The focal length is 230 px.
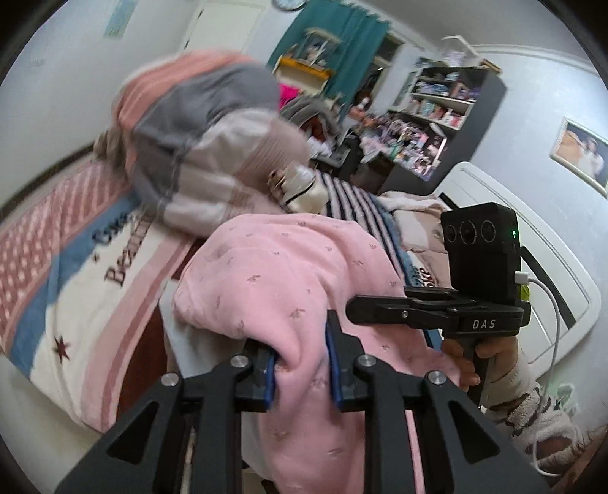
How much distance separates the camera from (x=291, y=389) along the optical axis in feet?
0.268

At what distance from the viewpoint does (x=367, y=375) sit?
0.074 meters

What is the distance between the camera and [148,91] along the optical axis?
0.376m

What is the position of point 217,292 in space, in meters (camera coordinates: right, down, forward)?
(-0.041, 0.017, 0.107)

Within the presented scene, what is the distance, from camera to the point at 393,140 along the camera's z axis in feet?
7.212

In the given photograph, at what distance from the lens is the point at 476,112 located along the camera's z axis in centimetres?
115.1

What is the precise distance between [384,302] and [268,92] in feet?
2.228

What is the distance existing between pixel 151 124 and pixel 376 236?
3.190 ft

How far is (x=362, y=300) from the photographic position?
0.141 metres

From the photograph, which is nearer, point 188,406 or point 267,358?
point 188,406

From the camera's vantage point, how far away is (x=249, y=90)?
0.506 metres

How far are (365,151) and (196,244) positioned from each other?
184.6cm

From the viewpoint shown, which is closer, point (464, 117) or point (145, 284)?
point (145, 284)

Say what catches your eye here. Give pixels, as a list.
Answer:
- bed (76, 289)
- pale wall (532, 84)
- teal curtain (342, 46)

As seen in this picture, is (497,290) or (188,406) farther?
(497,290)

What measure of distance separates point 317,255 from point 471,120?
1980mm

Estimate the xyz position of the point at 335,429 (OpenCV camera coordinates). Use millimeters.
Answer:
(16, 82, 88)

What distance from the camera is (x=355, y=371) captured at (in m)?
0.078
